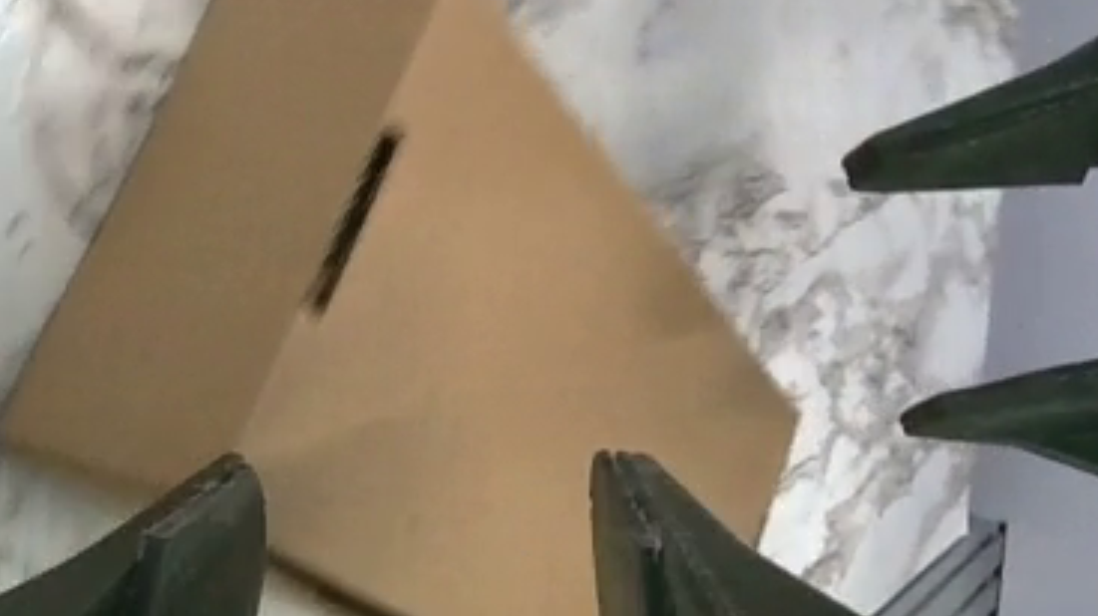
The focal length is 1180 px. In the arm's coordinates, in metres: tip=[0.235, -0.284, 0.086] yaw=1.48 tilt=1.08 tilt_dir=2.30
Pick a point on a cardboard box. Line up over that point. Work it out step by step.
Cardboard box: pixel (369, 273)
Where the gripper would land: (298, 447)
Offset right in the picture: about 0.015 m
Offset up in the picture: about 0.022 m
Picture right, in the arm's axes = (cos(yaw), sin(yaw)) = (cos(1.48), sin(1.48)) = (0.091, 0.996)
Picture up, in the arm's axes = (-sin(yaw), cos(yaw)) = (-0.996, 0.091)
Move = offset right * picture right + offset up * picture up = 0.015 * (0.091, 0.996) + 0.022 * (-0.996, 0.091) = (-0.021, 0.017) m
Goal = tip + move = (0.235, -0.284) + (-0.021, 0.017) = (0.214, -0.267) m
Length of the move = sqrt((-0.021)^2 + 0.017^2) = 0.027 m
Lined up before moving (within 0.02 m)? 0.027 >= 0.02, so no
